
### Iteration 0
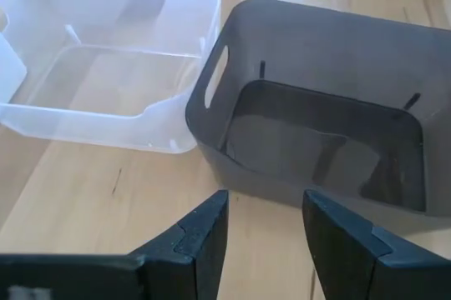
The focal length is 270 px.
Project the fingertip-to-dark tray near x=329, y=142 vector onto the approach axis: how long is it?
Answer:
around 14.4 cm

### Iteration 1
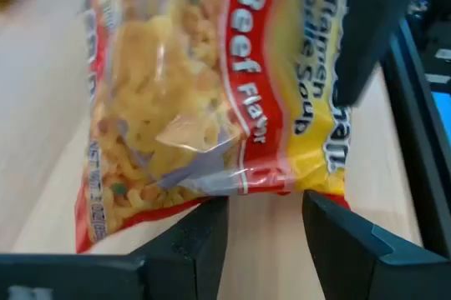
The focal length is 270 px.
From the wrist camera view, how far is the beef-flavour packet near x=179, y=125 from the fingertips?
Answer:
around 4.7 cm
